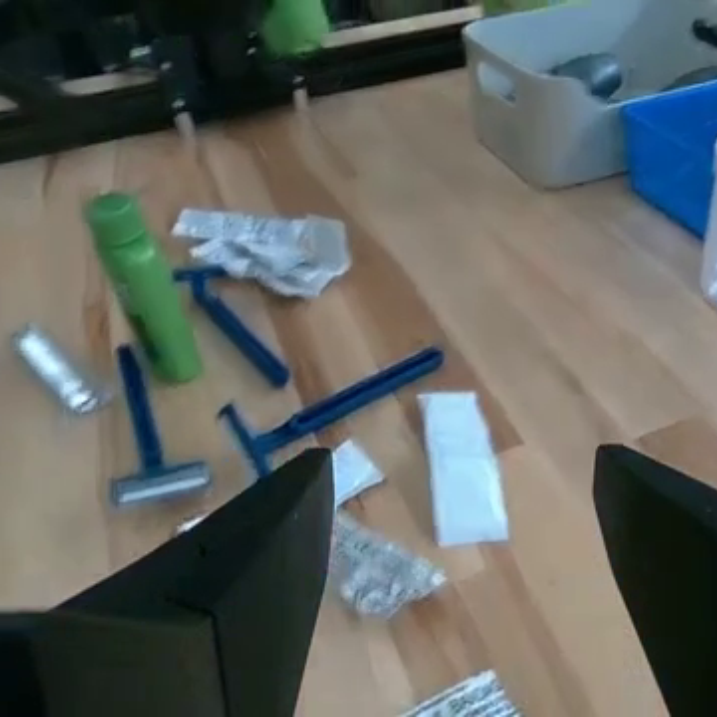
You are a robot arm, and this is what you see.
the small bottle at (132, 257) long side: 10.0 centimeters
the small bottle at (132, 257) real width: 2.5 centimeters
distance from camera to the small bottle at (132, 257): 28.7 centimeters
